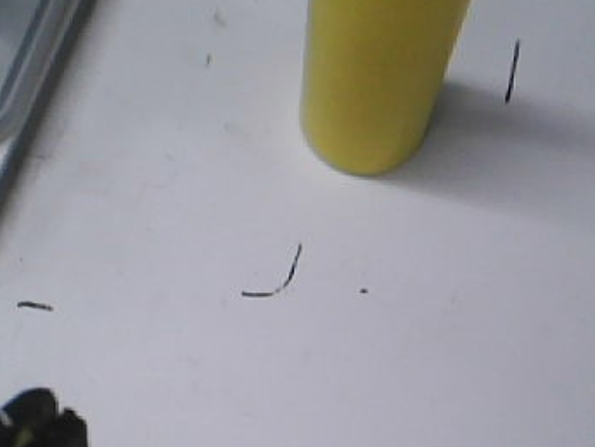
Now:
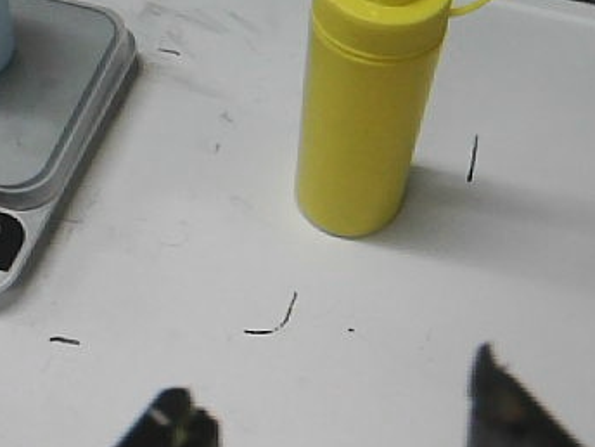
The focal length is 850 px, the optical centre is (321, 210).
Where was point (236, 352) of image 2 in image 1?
[230, 319]
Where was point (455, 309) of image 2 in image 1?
[487, 263]
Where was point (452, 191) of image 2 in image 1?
[486, 115]
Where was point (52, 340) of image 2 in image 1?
[21, 305]
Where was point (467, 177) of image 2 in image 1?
[505, 96]
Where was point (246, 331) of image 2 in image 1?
[243, 293]
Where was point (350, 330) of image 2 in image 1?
[363, 290]
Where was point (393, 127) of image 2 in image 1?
[420, 63]
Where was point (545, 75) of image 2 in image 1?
out of view
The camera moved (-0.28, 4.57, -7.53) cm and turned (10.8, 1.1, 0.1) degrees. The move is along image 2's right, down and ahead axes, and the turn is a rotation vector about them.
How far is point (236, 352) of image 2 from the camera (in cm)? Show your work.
Same point in image 1: (230, 319)
Lens distortion: small
Without the rotation = (230, 319) rotated by (-10.8, -1.1, -0.1) degrees = (209, 489)
Parallax in y = 489 - 352 = 137 px
Pixels from centre = 489 - 210 = 279 px
Depth = (focal length * move down - pixels from centre * move ahead) / parallax = (850 * 4.57 - 279 * (-7.53)) / 137 = (3884.5 - (-2100.87)) / 137 = 5985.37 / 137 = 43.7 cm
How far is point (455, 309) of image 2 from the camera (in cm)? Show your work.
Same point in image 1: (487, 263)
Lens distortion: small
Without the rotation = (487, 263) rotated by (-10.8, -1.1, -0.1) degrees = (475, 427)
Parallax in y = 427 - 309 = 118 px
Pixels from centre = 427 - 210 = 217 px
Depth = (focal length * move down - pixels from centre * move ahead) / parallax = (850 * 4.57 - 217 * (-7.53)) / 118 = (3884.5 - (-1634.01)) / 118 = 5518.51 / 118 = 46.8 cm
